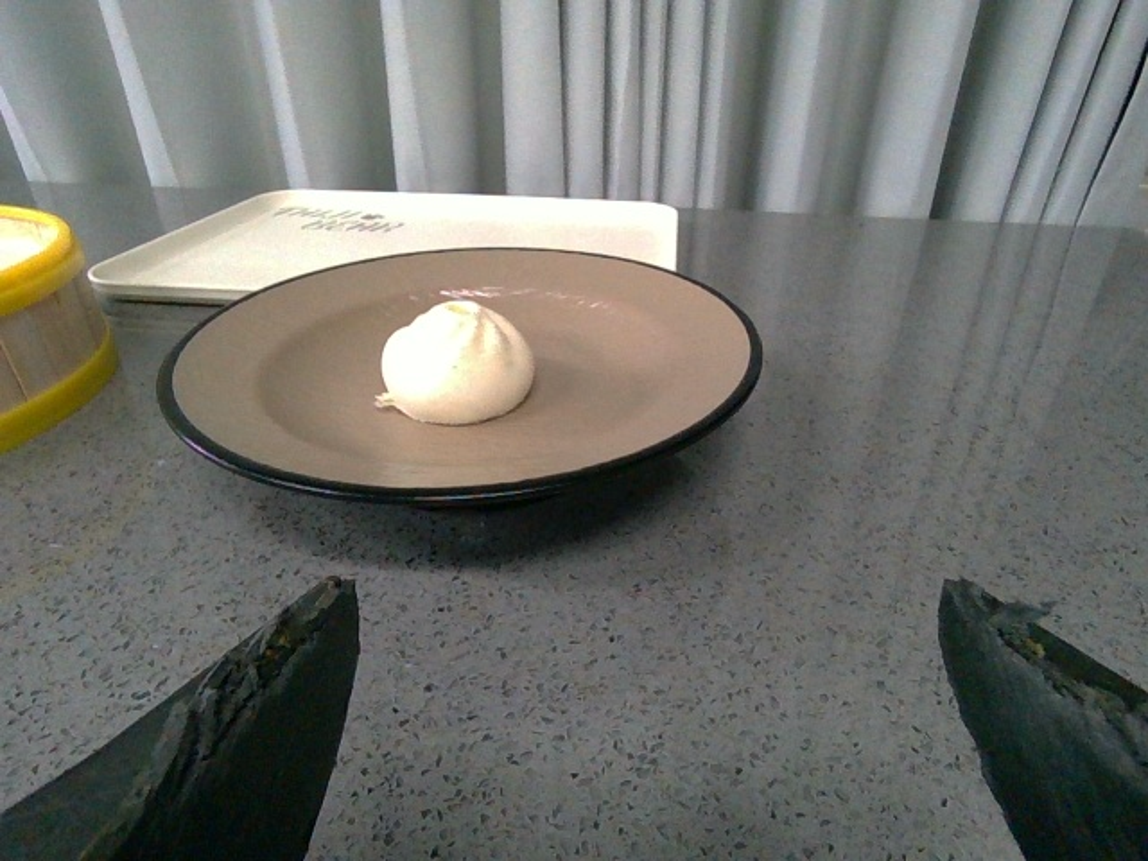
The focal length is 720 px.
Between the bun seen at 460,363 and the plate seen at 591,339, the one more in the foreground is the bun.
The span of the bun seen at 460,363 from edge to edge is 5.8 cm.
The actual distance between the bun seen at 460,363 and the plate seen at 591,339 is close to 8.4 cm.
